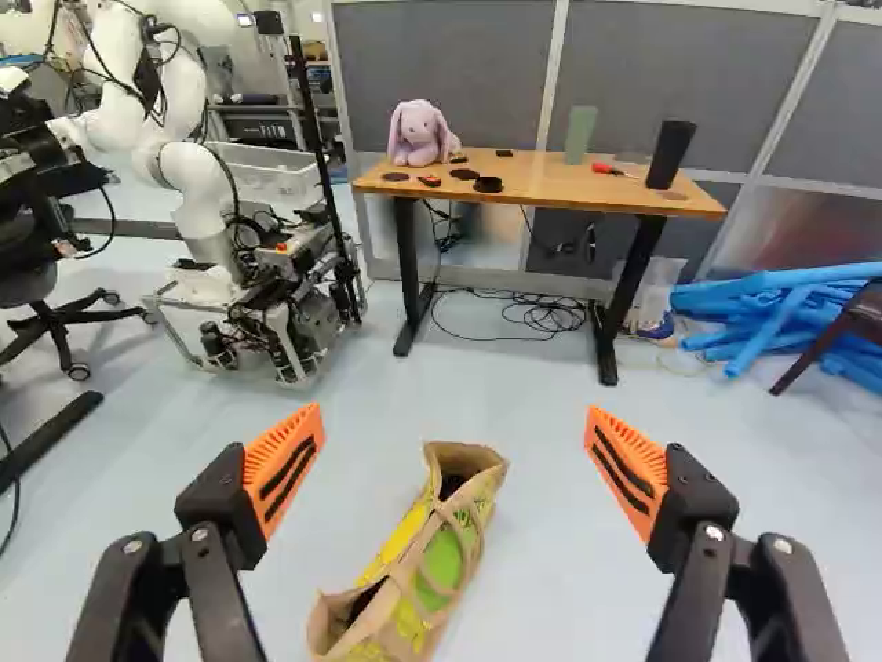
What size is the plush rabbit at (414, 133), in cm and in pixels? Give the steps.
True size ≈ 19.6 cm
Edge pixels: (390, 133), (452, 133)
Size in pixels = 452 − 390 = 62 px
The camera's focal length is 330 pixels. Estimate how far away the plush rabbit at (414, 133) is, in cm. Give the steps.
Depth = focal length × true size ÷ size in pixels = 330 × 19.6 ÷ 62 = 104.3 cm
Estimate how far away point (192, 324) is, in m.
1.163
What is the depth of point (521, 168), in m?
1.065
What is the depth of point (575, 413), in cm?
114.1
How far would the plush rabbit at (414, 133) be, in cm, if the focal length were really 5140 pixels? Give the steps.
Depth = focal length × true size ÷ size in pixels = 5140 × 19.6 ÷ 62 = 1624.9 cm
